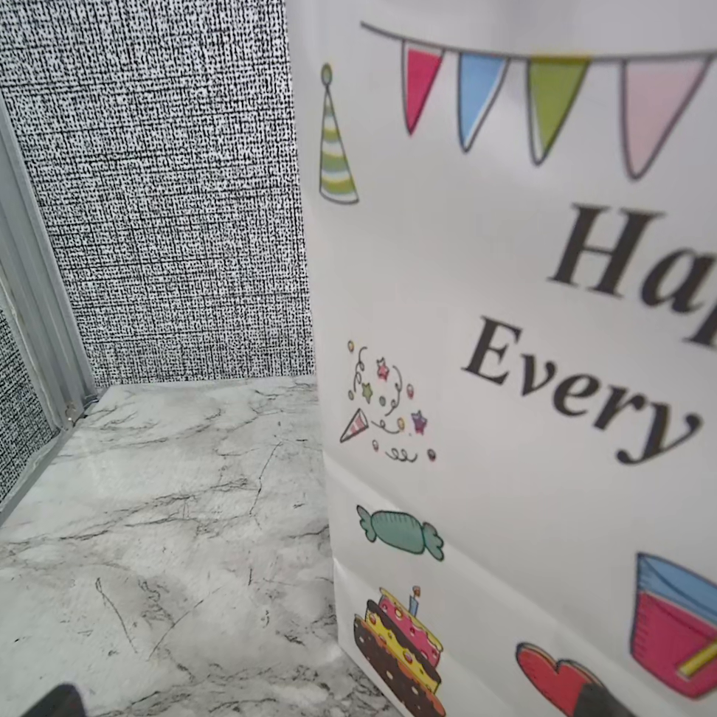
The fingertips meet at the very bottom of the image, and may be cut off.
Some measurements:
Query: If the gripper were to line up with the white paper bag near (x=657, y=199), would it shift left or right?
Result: The white paper bag near (x=657, y=199)? right.
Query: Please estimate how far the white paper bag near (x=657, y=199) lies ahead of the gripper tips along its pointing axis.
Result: 0.6in ahead.
